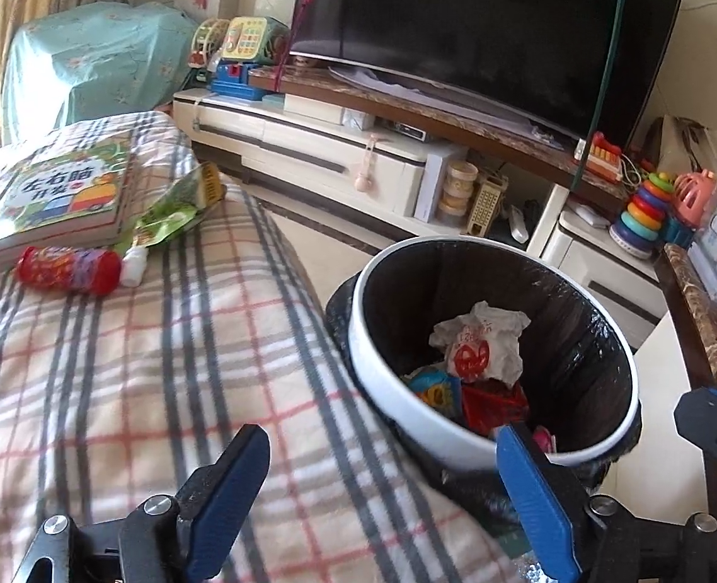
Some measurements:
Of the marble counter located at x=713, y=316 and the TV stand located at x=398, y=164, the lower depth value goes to the marble counter.
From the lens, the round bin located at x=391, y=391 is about 18.4 centimeters away.
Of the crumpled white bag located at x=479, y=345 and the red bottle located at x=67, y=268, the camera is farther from the crumpled white bag.
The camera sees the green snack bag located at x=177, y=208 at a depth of 29.5 centimeters.
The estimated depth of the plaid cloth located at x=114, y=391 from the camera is 17.6 centimeters.
